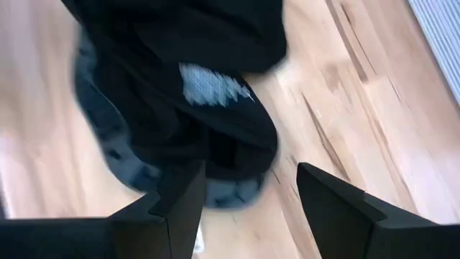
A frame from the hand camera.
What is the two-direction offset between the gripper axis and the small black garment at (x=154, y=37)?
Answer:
0.08 m left, 0.06 m up
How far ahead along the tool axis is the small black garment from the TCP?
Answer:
0.13 m
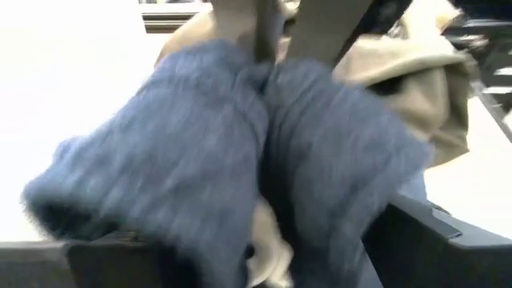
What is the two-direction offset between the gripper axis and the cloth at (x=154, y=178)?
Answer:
0.03 m left, 0.03 m up
